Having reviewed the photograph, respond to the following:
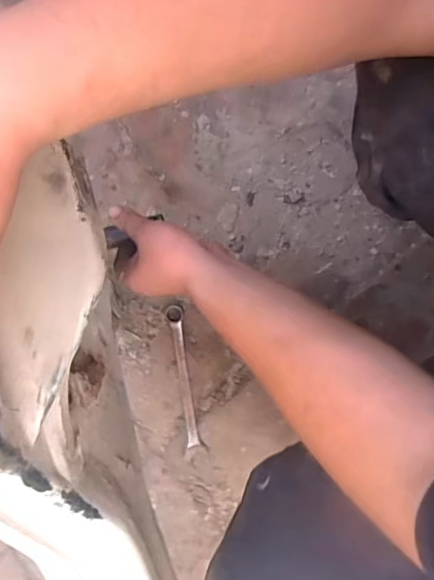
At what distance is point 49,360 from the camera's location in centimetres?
28.2

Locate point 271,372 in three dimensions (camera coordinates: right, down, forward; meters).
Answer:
(0.041, 0.059, 0.389)

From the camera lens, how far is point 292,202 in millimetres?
699

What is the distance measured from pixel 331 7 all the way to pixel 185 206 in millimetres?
500

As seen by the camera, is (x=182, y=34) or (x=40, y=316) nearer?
(x=182, y=34)

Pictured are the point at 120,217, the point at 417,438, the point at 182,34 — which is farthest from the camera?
the point at 120,217

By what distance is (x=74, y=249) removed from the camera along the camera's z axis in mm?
281

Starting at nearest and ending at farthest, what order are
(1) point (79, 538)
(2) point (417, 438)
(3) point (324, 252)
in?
(2) point (417, 438), (1) point (79, 538), (3) point (324, 252)

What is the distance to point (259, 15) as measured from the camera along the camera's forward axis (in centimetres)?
21.2

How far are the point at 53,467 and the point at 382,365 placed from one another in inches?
8.60

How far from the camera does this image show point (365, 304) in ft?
2.306

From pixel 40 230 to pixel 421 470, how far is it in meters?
0.258

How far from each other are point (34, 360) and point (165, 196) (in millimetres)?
465

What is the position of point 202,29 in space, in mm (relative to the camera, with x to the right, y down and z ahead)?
(-7, -117, 208)

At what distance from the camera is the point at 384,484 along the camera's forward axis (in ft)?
1.047

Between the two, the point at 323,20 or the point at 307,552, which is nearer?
the point at 323,20

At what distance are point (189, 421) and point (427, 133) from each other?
0.531m

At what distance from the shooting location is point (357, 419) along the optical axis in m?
0.338

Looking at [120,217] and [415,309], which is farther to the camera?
[415,309]

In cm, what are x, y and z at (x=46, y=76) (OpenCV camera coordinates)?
(-7.1, -9.0, 19.8)

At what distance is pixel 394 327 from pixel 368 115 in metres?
0.435

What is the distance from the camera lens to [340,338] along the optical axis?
37.2 cm

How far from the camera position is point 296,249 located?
703mm
